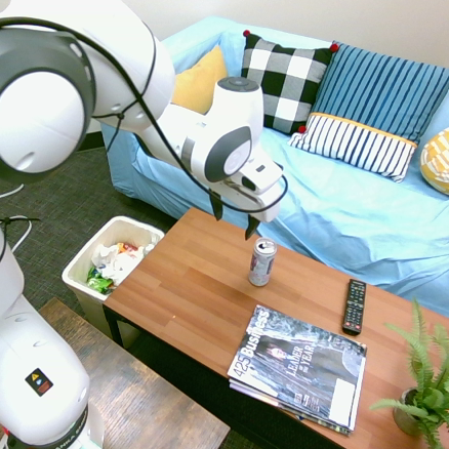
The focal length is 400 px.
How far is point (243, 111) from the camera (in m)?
0.630
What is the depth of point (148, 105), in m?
0.424
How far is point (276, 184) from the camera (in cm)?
73.9
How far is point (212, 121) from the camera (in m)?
0.623
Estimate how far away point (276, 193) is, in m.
0.738
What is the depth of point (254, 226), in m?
0.841
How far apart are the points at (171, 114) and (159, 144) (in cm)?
5.2
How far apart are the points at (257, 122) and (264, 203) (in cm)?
14.9
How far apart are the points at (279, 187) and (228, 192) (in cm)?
11.5
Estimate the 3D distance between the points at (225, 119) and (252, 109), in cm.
5.5
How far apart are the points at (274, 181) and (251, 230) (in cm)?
15.2
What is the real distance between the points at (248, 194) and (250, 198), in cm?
0.9
